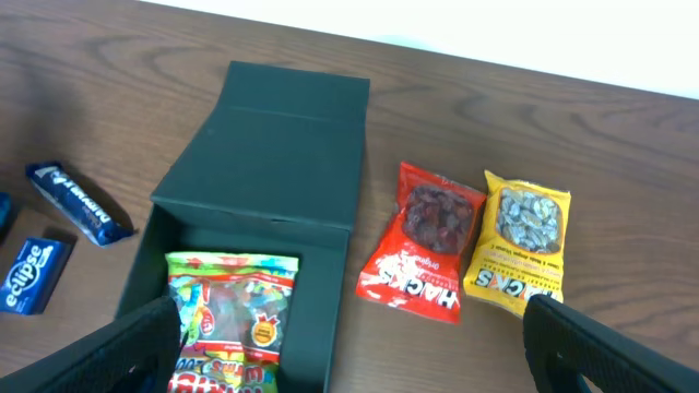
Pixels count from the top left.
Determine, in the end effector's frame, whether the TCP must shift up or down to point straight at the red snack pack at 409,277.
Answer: down
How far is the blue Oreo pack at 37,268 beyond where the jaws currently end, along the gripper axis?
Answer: approx. 23.2cm
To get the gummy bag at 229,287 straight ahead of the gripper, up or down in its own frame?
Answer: down
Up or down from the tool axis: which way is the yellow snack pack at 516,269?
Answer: down
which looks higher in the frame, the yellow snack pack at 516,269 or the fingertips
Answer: the yellow snack pack at 516,269
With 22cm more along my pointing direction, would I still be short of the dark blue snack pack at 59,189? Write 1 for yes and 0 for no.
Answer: 1
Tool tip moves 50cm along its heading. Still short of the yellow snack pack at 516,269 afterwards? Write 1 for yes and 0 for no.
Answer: 0
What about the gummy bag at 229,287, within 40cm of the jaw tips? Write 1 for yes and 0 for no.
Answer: 1
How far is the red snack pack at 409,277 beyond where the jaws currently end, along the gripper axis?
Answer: approx. 24.4cm
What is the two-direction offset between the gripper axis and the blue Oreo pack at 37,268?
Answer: 32.9cm to the left, 15.4cm down
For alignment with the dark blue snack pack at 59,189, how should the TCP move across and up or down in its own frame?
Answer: 32.8cm to the left, 8.9cm down
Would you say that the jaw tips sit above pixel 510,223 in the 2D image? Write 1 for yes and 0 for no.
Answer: 0
